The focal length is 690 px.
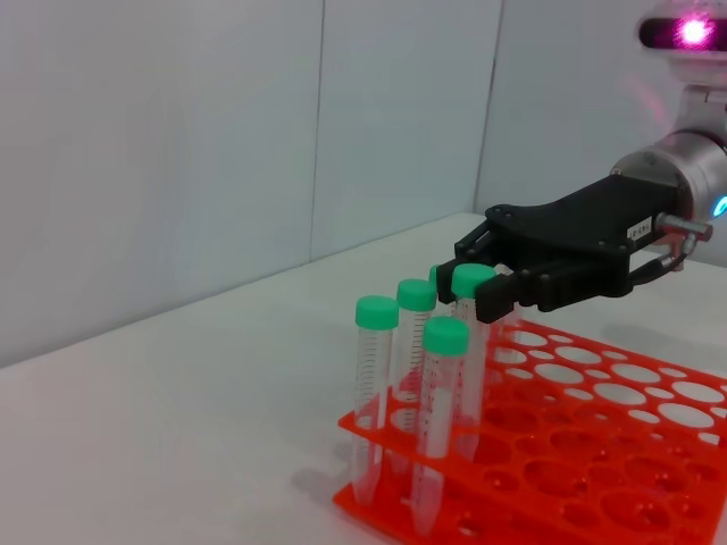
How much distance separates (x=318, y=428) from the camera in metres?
0.44

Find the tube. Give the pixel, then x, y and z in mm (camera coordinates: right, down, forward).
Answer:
(468, 279), at (58, 2, 352)

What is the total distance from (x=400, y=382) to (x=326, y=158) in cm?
39.7

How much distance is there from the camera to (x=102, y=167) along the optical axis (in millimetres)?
518

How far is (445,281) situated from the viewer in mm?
380

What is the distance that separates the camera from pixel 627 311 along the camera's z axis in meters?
0.69

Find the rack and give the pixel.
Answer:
(592, 453)

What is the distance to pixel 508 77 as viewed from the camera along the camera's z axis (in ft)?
3.16

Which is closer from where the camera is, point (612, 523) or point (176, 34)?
point (612, 523)

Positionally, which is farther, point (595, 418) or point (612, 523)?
point (595, 418)

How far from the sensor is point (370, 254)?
79.1 cm

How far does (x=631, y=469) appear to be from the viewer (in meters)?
0.34

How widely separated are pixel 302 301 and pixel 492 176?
471 millimetres

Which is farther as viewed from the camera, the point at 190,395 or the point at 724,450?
the point at 190,395

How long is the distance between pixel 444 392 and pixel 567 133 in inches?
27.77

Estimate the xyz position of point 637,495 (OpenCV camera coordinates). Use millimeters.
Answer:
(126, 98, 312)

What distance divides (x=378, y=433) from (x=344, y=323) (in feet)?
0.86

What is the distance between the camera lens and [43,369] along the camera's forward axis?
0.48m

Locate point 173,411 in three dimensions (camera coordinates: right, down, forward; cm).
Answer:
(-11.7, 8.8, 44.6)
